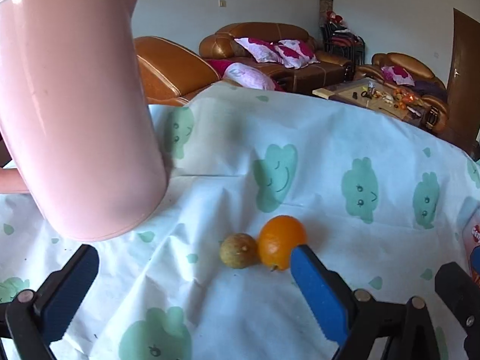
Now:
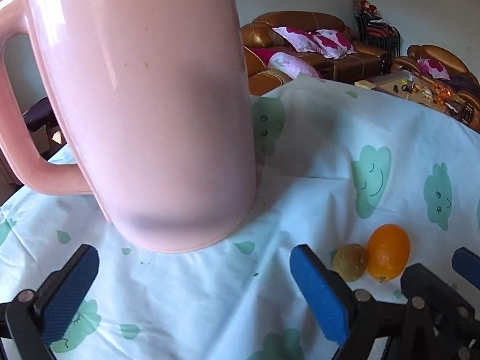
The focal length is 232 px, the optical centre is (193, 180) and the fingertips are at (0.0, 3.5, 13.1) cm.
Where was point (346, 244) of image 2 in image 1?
[234, 234]
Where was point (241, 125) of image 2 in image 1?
[138, 135]
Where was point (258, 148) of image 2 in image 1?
[168, 152]
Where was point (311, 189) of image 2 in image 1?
[209, 185]
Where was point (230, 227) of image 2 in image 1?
[136, 220]
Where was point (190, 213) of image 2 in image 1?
[99, 208]
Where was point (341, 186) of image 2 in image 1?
[237, 182]
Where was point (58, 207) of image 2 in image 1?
[6, 205]
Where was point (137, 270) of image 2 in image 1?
[61, 255]
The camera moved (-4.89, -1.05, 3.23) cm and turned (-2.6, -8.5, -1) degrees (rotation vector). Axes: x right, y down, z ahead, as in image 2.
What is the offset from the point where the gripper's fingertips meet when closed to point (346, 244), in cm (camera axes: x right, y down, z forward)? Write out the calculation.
Match in image 1: (234, 234)
Lens distortion: too large to triangulate
Depth by eye: about 12.4 cm
Right of the camera: about 10.1 cm
Down from the camera: about 4.2 cm
From the fingertips = (right, down, depth) - fingertips = (10.1, 4.2, 12.4) - (0.0, 3.5, 13.1) = (10.1, 0.7, -0.7) cm
Between the fingers? no
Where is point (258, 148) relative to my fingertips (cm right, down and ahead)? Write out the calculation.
Match in image 1: (168, 152)
Lens distortion: small
With the camera's turn undone = (168, 152) rotated by (2.6, 8.5, 1) degrees = (203, 141)
Parallax in x = 203 - 258 = -55 px
Pixels from centre = 203 - 193 = 10 px
Depth = (focal length * move right - pixels from centre * move ahead) / parallax = (232 * (-4.89) - 10 * 3.23) / (-55) = (-1134.48 - 32.3) / (-55) = -1166.78 / (-55) = 21.2 cm
Right of the camera: about 6.1 cm
Down from the camera: about -3.1 cm
From the fingertips = (right, down, depth) - fingertips = (6.1, -3.1, 21.2) - (0.0, 3.5, 13.1) = (6.1, -6.6, 8.1) cm
Between the fingers? no
